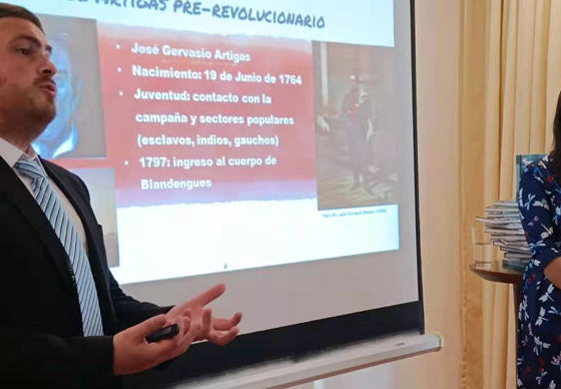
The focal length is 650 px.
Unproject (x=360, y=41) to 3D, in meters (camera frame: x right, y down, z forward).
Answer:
(0.25, -0.48, 2.07)

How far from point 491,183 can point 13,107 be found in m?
2.32

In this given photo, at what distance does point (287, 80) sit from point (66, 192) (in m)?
0.83

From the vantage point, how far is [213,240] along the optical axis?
177 cm

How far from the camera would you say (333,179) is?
2.00 metres

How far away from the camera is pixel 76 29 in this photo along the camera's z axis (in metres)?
1.60

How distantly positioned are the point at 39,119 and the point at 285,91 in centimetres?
86

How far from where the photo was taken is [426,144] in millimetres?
3022

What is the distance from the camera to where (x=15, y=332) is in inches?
38.9

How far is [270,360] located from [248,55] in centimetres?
87

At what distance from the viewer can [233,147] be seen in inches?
71.2

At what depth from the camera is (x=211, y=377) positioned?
69.5 inches

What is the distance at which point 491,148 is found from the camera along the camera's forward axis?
117 inches

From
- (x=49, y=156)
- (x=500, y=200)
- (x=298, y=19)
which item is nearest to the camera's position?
(x=49, y=156)

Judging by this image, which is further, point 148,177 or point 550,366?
point 550,366

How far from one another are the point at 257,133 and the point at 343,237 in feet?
1.42

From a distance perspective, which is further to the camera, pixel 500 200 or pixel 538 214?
pixel 500 200

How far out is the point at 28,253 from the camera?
1.05 metres

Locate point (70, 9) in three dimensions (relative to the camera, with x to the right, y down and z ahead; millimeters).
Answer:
(-500, -441, 1586)

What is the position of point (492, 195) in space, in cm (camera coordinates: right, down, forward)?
(98, 0, 298)

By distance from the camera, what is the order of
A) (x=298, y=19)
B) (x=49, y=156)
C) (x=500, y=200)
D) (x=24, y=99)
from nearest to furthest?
(x=24, y=99) < (x=49, y=156) < (x=298, y=19) < (x=500, y=200)

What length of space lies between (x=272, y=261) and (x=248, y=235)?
0.12 m

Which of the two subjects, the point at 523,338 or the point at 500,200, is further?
the point at 500,200
